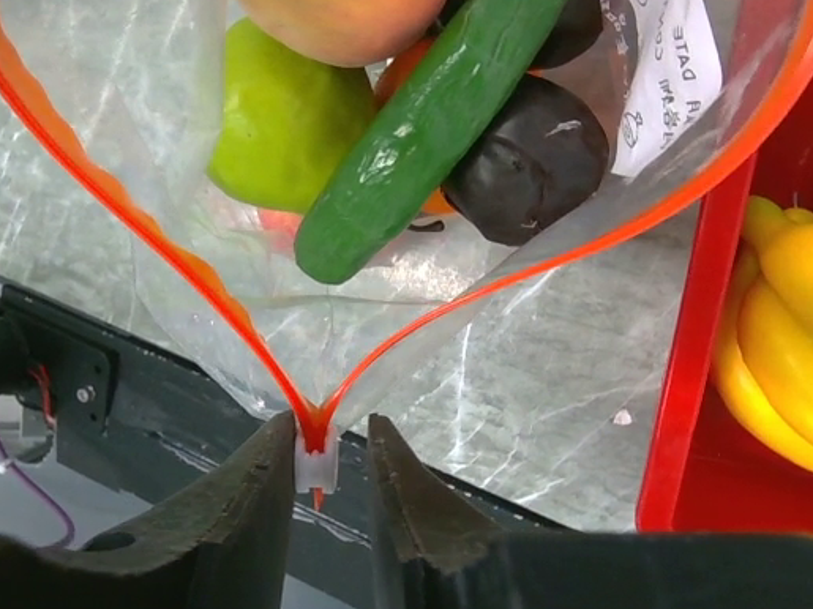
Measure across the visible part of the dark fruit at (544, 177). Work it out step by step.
Real span: about 3.7 cm
Endpoints: (485, 132), (579, 204)
Apparent span = sqrt((579 - 485)^2 + (204 - 132)^2) = 118 px
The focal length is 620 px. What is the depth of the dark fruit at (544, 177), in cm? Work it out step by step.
Distance = focal length * real span / apparent span = 620 * 3.7 / 118 = 19.4 cm
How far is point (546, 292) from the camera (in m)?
0.320
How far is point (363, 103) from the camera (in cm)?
21.5
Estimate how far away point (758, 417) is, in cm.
25.7
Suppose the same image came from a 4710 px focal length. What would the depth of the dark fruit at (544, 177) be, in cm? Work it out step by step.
Distance = focal length * real span / apparent span = 4710 * 3.7 / 118 = 147.7 cm
